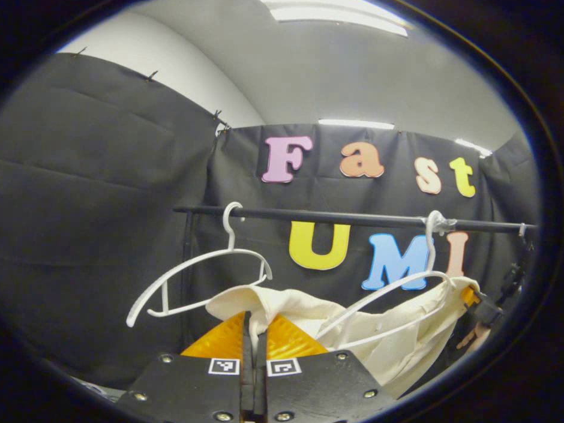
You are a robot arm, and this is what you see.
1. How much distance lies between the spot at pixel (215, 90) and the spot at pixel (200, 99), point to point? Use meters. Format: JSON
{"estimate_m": 0.343}
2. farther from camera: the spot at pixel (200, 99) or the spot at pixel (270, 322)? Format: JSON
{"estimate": "spot at pixel (200, 99)"}
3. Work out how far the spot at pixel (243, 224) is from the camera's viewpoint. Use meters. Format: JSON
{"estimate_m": 0.996}
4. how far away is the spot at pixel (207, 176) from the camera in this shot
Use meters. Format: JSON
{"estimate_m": 1.144}
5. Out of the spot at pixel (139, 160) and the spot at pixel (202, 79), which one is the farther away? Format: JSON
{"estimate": "spot at pixel (202, 79)"}
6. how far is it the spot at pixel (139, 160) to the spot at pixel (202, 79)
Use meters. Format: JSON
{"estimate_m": 1.325}
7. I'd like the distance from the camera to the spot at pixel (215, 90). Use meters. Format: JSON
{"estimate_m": 1.534}
